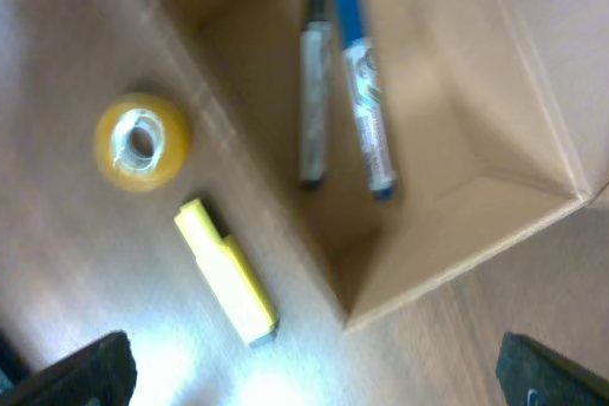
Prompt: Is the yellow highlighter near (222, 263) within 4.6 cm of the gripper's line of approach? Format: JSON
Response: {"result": false}

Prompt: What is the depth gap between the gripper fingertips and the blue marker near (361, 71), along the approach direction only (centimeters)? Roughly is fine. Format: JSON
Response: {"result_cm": 20}

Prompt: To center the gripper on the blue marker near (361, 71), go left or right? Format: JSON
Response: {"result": "right"}

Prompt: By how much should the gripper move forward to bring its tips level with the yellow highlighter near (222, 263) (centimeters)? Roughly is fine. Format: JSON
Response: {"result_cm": 16}

